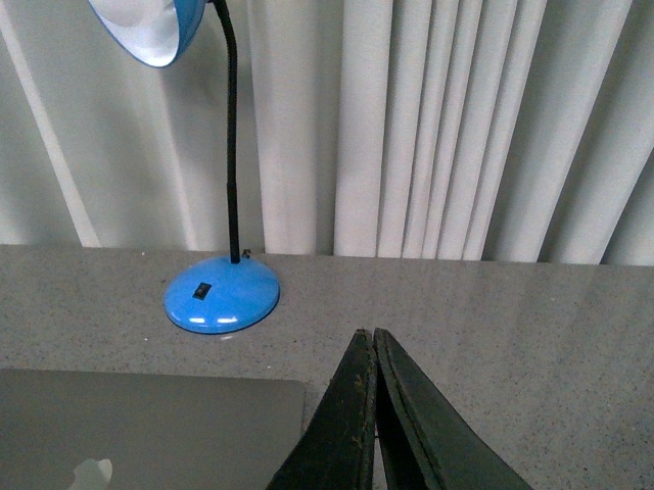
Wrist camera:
Query: Estimate the distance between the camera and the spot at pixel (369, 415). (Unit: cm) Round it.
Result: 7
Query: Estimate the distance between the camera and the spot at pixel (6, 115). (Unit: cm) Round it.
Result: 52
Query: Estimate the distance between the camera and the spot at pixel (28, 380). (Unit: cm) Round it.
Result: 39
Query: Estimate the distance between the camera and the spot at pixel (341, 373). (Unit: cm) Round it.
Result: 8
